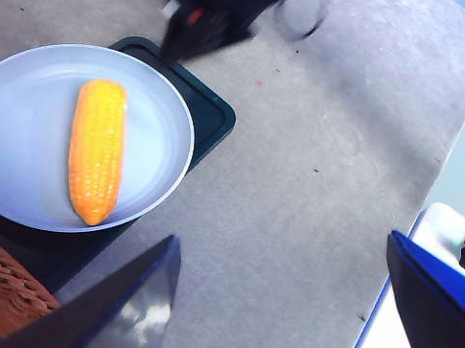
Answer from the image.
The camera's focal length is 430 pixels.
Shift the hand to face the brown wicker basket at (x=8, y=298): how much over and up or down, in cm?
Answer:
left by 18.8 centimetres, down by 13.2 centimetres
What is the remaining forward travel for the fingers to reach the brown wicker basket, in cm?
Answer:
13.4 centimetres
how far is the plate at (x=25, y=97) in front of gripper along the direction its pointing
I need it in cm.
Answer:
31.6 centimetres
In gripper-forward terms, how far away is the corn from the tips, in cm?
Answer:
28.4 centimetres
is the plate more right than the gripper fingers
Answer:
no
What's the lateral misalignment of the corn relative to the jaws, in cm?
Answer:
left by 17.7 centimetres
